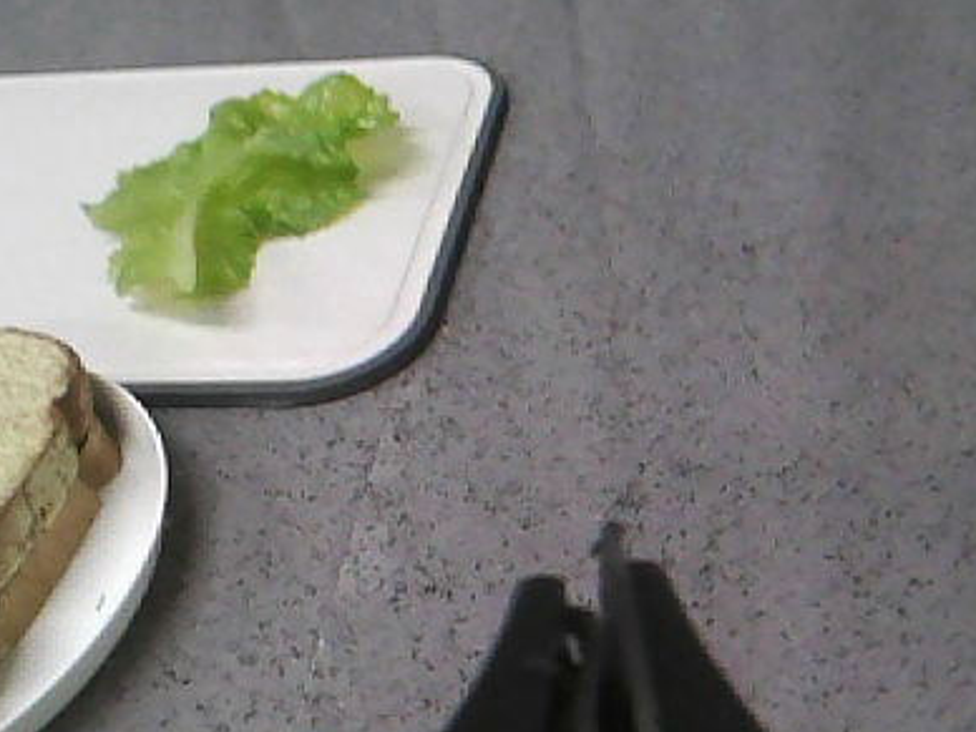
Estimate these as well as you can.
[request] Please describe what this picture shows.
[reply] A dark gripper is positioned above a speckled grey surface, on which there are a white board with a dark edge bearing a leaf of green lettuce and a white plate holding a sandwich.
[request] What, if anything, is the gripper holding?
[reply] Nothing visible.
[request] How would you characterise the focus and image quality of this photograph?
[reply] Somewhat soft and grainy, with a blurred gripper.
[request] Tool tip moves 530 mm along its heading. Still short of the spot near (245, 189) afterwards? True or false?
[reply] False
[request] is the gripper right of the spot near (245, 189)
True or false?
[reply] True
